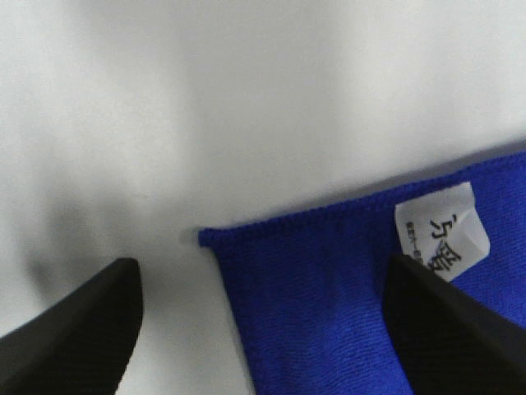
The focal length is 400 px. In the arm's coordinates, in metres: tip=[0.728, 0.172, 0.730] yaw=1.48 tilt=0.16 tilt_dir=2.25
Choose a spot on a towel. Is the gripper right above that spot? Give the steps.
Towel: at (329, 297)
Going straight down, the gripper lands at: (261, 286)
Error right in the picture ≈ 0.020 m
Error up in the picture ≈ -0.003 m
Picture right, in the arm's axes = (cos(yaw), sin(yaw)) = (cos(1.48), sin(1.48)) = (0.091, 0.996)
Picture up, in the arm's axes = (-sin(yaw), cos(yaw)) = (-0.996, 0.091)
Move = error right × picture right + error up × picture up = 0.020 × (0.091, 0.996) + (-0.003) × (-0.996, 0.091) = (0.005, 0.020) m
New position = tip + move = (0.728, 0.172) + (0.005, 0.020) = (0.733, 0.192) m
Distance to move = √(0.005² + 0.020²) = 0.021 m
Lined up (within 0.02 m)? 0.021 ≥ 0.02, so no
